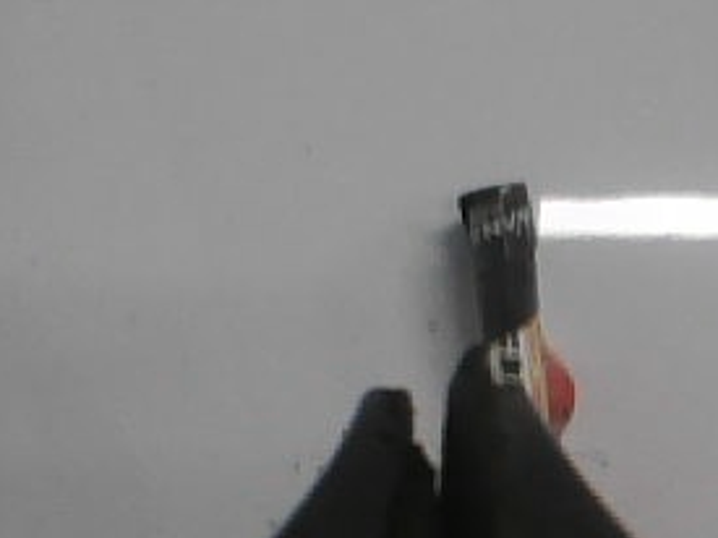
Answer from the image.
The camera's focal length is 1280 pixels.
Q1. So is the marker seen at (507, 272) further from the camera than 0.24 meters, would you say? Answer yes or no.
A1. yes

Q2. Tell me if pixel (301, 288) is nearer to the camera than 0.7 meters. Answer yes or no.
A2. yes

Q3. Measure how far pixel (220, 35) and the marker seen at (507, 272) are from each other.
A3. approximately 0.120 meters

